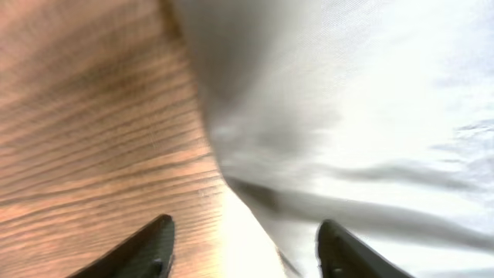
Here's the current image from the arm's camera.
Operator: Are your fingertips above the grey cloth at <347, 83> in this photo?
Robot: No.
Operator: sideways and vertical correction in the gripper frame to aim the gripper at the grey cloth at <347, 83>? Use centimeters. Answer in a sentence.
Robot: In gripper coordinates, pointing the fingers straight at the grey cloth at <347, 83> calls for a shift of 5.9 centimeters right and 3.7 centimeters up.
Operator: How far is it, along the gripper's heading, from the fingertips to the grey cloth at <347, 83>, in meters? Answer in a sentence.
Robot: Measured along the approach axis, the fingertips are short of the grey cloth at <347, 83> by 0.074 meters.
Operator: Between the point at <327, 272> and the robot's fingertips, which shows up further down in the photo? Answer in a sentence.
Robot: The point at <327, 272> is further down in the photo.
